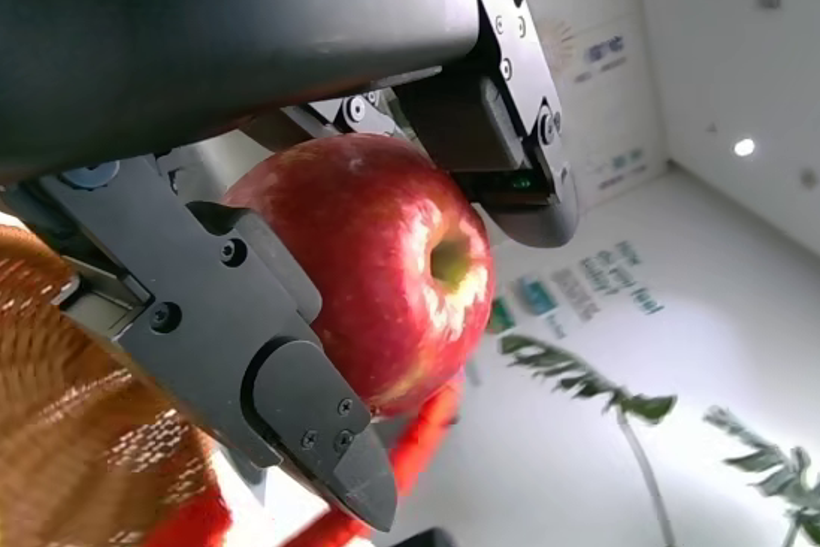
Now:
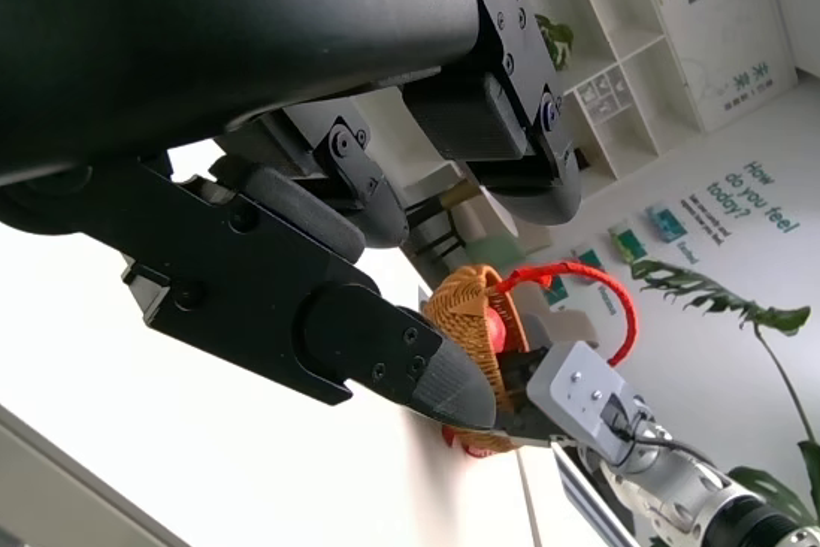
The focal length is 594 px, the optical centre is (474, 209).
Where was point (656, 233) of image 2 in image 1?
[526, 305]
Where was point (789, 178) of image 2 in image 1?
[657, 261]
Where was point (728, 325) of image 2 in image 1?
[592, 410]
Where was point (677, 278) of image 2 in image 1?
[547, 357]
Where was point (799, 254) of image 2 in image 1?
[661, 337]
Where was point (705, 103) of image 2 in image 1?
[584, 180]
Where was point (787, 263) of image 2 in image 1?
[650, 345]
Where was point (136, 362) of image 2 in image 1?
out of view
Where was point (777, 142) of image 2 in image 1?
[646, 225]
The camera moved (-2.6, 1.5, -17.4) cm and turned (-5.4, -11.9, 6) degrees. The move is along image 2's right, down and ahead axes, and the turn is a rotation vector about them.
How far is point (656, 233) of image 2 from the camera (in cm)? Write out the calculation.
Match in image 1: (526, 305)
Lens distortion: small
With the camera's turn undone = (526, 305) rotated by (5.4, 11.9, -6) degrees = (660, 238)
Disparity in y = 238 − 233 = 5 px, too small to triangulate
Depth by eye ≈ 370.6 cm
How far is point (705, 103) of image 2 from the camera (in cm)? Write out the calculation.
Match in image 1: (584, 180)
Lens distortion: small
With the camera's turn undone = (584, 180) rotated by (5.4, 11.9, -6) degrees = (713, 101)
Disparity in x = 713 − 705 = 8 px, too small to triangulate
Depth by eye ≈ 401.4 cm
